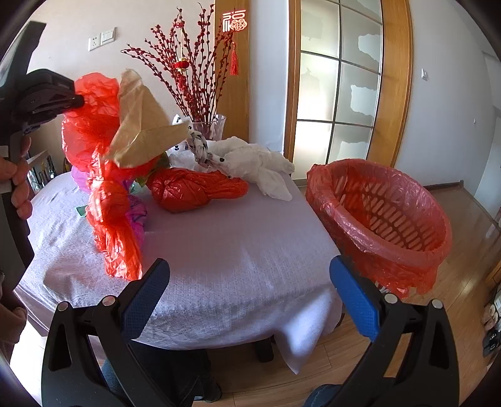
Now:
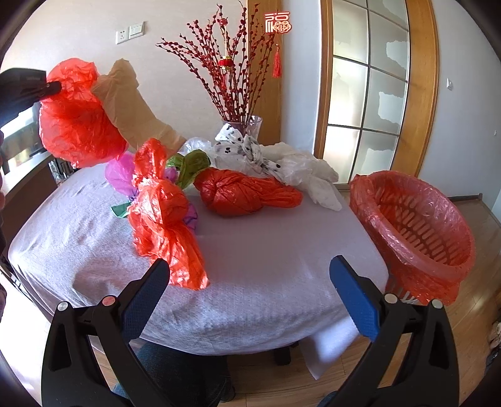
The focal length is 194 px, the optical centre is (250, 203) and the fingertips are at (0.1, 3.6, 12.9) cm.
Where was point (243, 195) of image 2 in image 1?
[188, 190]
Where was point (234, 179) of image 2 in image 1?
[179, 175]
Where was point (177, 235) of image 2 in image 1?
[117, 232]
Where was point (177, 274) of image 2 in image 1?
[119, 268]
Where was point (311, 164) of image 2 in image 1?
[258, 155]
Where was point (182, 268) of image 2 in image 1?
[121, 261]
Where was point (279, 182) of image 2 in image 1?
[224, 176]
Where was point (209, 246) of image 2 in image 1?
[156, 241]
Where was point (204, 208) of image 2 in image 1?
[155, 205]
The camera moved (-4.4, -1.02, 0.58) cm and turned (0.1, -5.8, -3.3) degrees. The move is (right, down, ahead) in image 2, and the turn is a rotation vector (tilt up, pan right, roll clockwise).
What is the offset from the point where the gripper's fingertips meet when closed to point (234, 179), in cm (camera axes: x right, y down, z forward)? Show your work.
In image 1: (179, 175)
Lens distortion: too large to triangulate
Depth by eye ≈ 24.0 cm
Right of the camera ≈ -1.9 cm
Down from the camera ≈ -3.1 cm
Offset = (right, down, depth) - fingertips = (-1.9, -3.1, 24.0) - (0.1, 3.6, 12.9) = (-2.0, -6.7, 11.1) cm
Between the fingers? no
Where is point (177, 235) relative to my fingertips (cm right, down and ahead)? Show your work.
In image 1: (117, 232)
Lens distortion: too large to triangulate
Depth by eye ≈ 14.9 cm
Right of the camera ≈ -6.0 cm
Down from the camera ≈ 2.6 cm
Offset = (right, down, depth) - fingertips = (-6.0, 2.6, 14.9) - (0.1, 3.6, 12.9) = (-6.1, -1.0, 2.0) cm
Between the fingers? no
